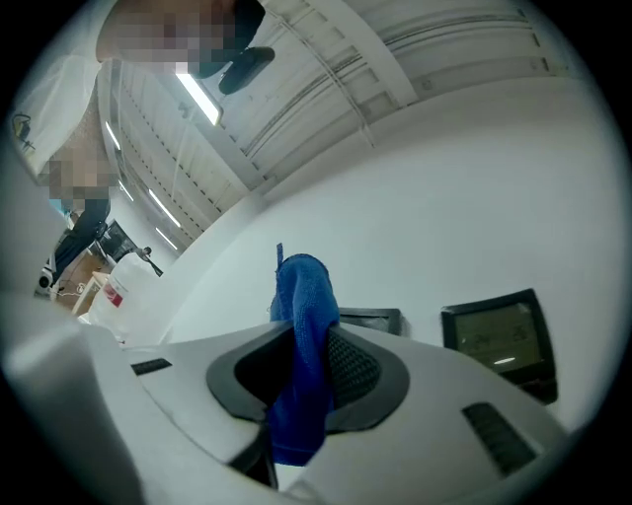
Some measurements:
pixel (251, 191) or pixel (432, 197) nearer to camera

Going with pixel (432, 197).

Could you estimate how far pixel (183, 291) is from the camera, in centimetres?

About 86.8 centimeters.

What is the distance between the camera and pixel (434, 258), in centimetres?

Around 13.9 centimeters.

